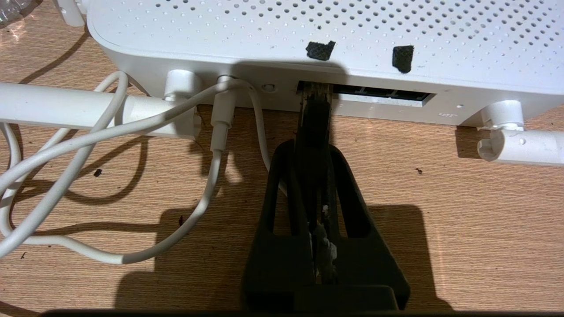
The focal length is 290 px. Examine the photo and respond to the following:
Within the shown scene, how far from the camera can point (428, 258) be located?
12.0 cm

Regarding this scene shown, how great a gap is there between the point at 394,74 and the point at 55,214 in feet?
0.470

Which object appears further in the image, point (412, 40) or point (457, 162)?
point (457, 162)

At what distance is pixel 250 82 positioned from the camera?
0.111 metres

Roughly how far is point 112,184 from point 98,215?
13 millimetres

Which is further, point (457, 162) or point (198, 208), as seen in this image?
point (457, 162)

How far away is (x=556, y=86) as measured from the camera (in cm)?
10.5

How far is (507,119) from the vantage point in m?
0.111

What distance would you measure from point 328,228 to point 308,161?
0.025m

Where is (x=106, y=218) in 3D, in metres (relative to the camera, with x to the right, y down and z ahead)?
(-0.072, 0.023, 0.116)

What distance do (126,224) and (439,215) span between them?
133 millimetres

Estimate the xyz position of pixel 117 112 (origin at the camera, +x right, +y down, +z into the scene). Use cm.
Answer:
(-5.8, -1.8, 10.1)

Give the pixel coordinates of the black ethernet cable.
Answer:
(313, 127)

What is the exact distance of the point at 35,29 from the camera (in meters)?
0.139

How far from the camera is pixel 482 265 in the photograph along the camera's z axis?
0.398ft

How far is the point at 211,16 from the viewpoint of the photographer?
0.335ft

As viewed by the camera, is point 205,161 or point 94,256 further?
point 205,161

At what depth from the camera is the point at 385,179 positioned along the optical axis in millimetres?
129
